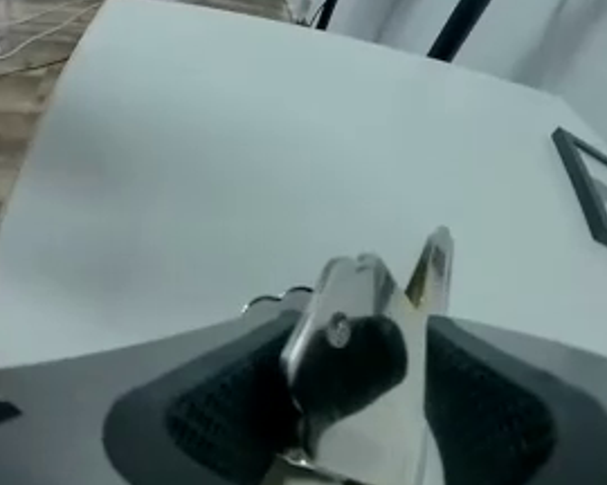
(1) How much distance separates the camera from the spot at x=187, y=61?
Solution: About 229 mm from the camera.
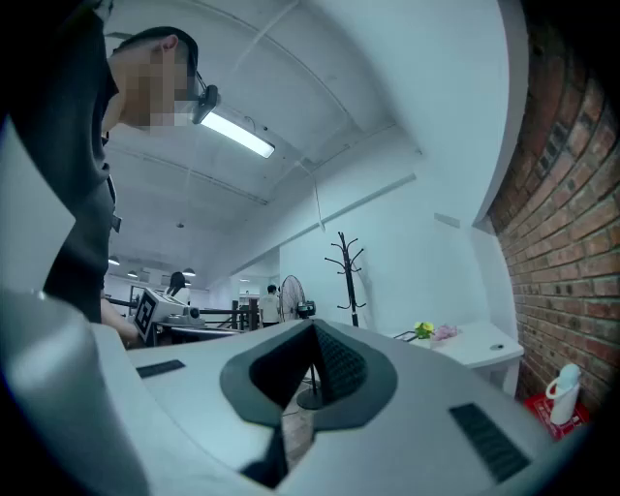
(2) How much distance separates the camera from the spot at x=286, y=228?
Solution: About 2439 mm from the camera.
